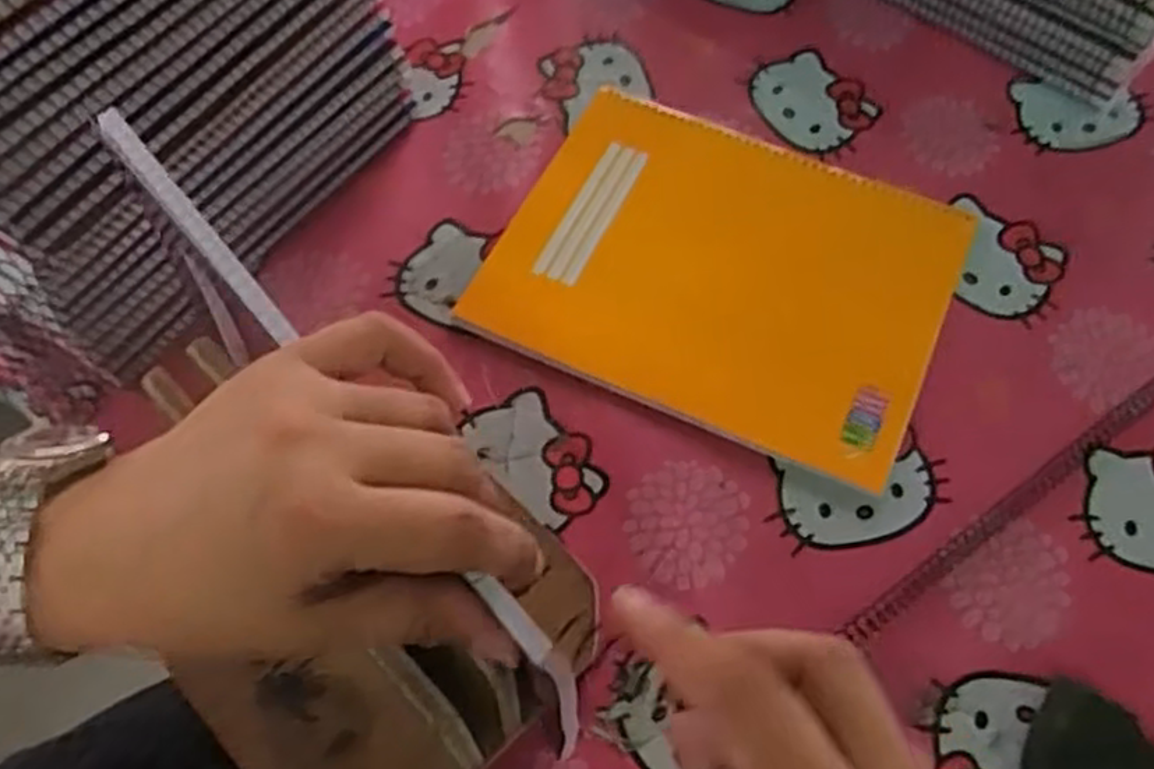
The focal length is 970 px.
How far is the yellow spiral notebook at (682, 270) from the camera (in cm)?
55.9
